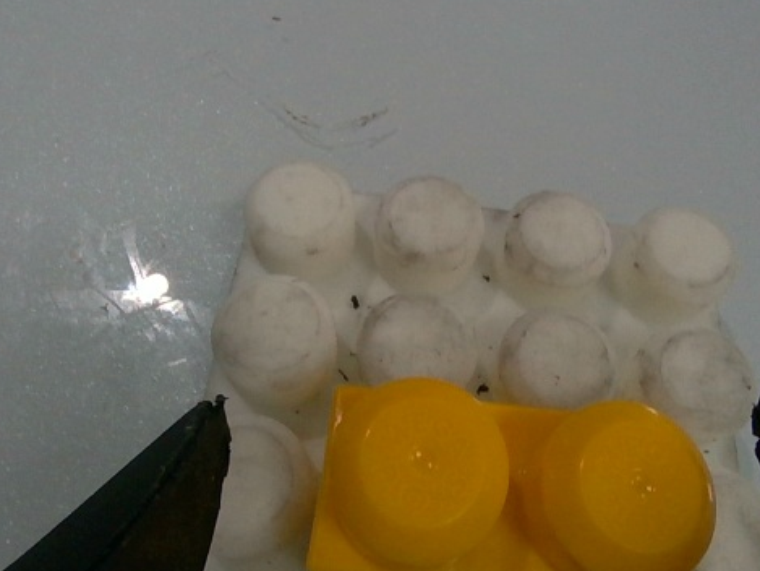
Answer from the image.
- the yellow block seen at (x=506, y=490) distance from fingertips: 0.016 m.
